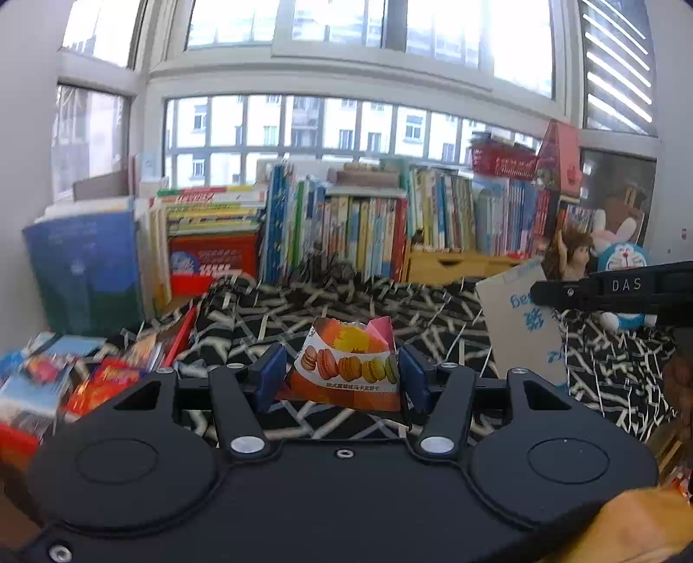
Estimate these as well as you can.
Query: Pick the nearer of the surface at column 290, row 114 and the surface at column 378, row 304.
Result: surface at column 378, row 304
Query: Could you figure out which of the surface at column 580, row 461 and the surface at column 211, row 33 is farther away?
Result: surface at column 211, row 33
Query: Distance between the surface at column 211, row 33 and the surface at column 133, row 149 please
(Unit: cm) Number only.
Result: 44.2
Query: How distant is the surface at column 580, row 461 from the surface at column 210, row 140? (Unit: cm) Number only.
Result: 108.9
Query: What distance is there between the surface at column 315, row 188 and the surface at column 378, row 304? (Unit: cm) Number only.
Result: 30.8
